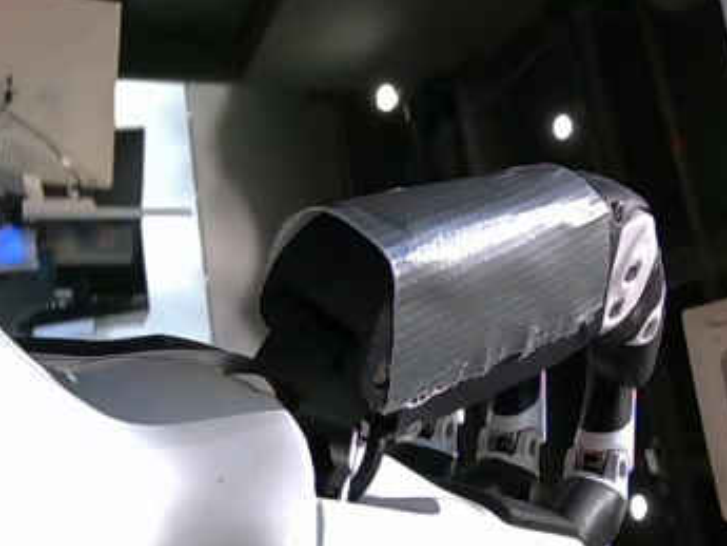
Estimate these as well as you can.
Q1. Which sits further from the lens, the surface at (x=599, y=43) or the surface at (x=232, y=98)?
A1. surface at (x=232, y=98)

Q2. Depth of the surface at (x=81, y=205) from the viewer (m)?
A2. 1.73

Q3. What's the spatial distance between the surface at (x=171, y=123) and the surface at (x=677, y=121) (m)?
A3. 3.10

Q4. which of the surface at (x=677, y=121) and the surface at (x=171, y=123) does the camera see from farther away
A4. surface at (x=171, y=123)

